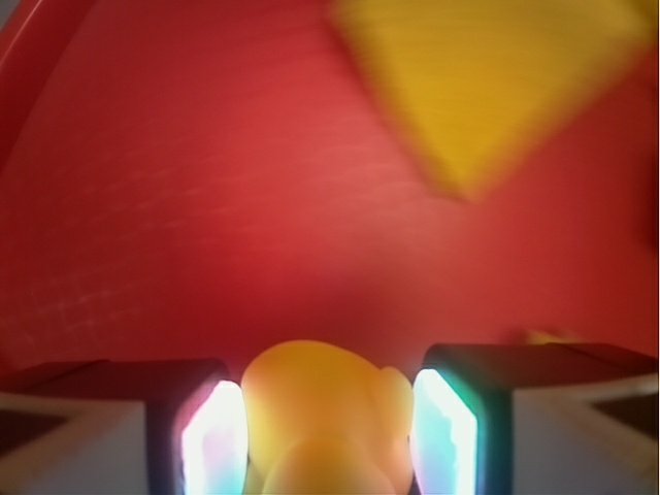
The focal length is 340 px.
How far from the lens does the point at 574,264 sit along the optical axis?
128 millimetres

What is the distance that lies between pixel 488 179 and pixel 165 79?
117 millimetres

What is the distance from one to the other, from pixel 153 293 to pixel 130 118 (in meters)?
0.06

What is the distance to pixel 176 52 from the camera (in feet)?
0.35

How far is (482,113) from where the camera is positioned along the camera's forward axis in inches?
4.55

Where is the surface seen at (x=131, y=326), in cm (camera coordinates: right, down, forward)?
(-6.4, 2.6, 11.6)

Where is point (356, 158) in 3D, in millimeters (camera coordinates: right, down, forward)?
(15, -32, 117)

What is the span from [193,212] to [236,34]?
6.1 centimetres

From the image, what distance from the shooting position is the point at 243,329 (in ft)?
0.39

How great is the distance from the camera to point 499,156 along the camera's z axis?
11.9 centimetres

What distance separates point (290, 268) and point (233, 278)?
2.0 cm

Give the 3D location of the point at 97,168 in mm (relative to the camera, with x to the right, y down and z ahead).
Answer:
(-72, -28, 110)

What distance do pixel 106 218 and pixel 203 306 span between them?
4.4cm

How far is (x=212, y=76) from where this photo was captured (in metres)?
0.11

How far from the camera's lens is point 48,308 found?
113mm

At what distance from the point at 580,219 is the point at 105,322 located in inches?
7.14

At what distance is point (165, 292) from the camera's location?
0.381ft

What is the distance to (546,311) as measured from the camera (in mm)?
128
